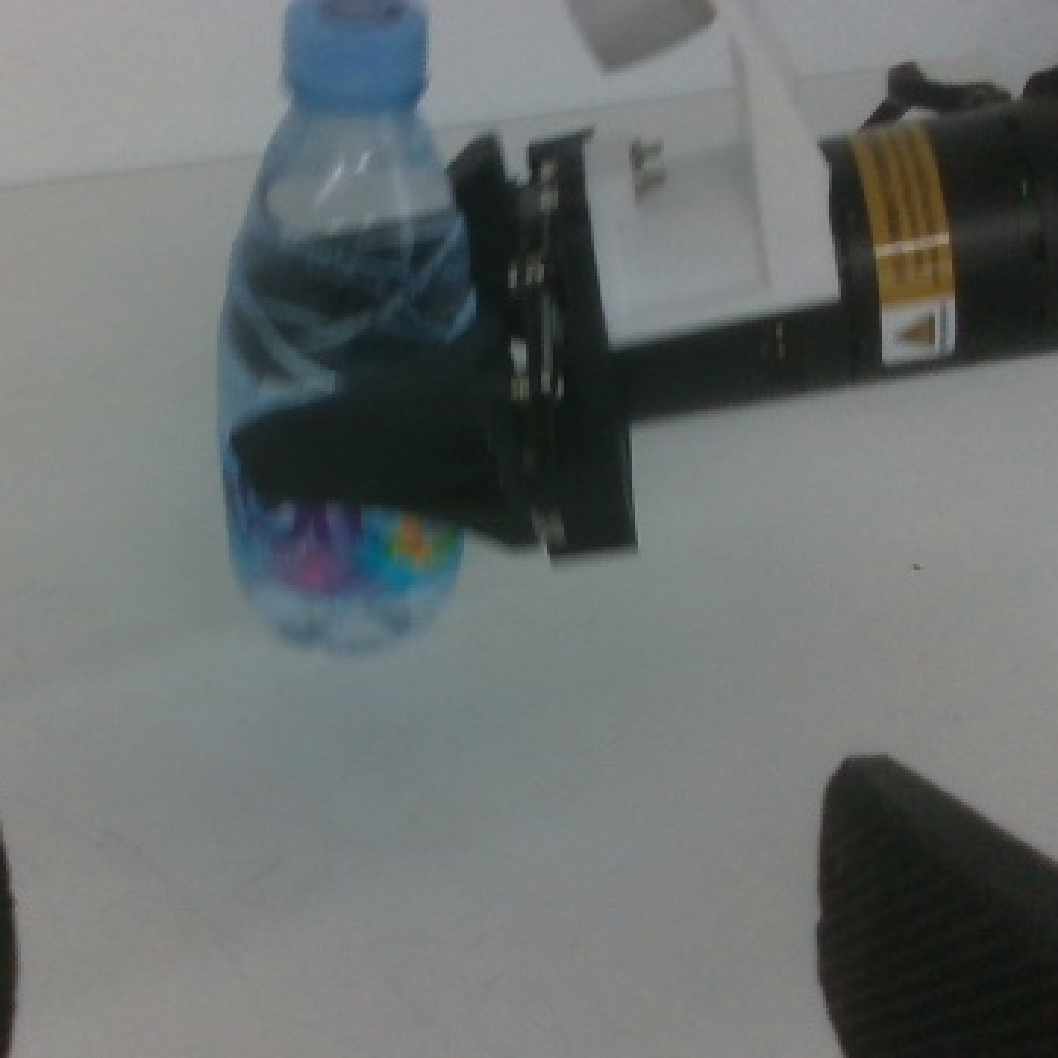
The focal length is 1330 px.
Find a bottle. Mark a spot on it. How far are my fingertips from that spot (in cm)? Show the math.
Where the fingertips would meet: at (429, 876), depth ≈ 11.9 cm
Bottle: at (348, 274), depth ≈ 27.4 cm
Forward = object depth - fingertip depth = 27.4 - 11.9 = 15.5 cm
Right of the fingertips ≈ -1.1 cm
Down from the fingertips ≈ -8.4 cm
Straight-line distance = √(forward² + right² + down²) = √(15.5² + (-1.1)² + (-8.4)²) = 17.7 cm
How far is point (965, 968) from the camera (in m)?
0.094
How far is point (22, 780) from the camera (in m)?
0.374
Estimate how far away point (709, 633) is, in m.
0.443
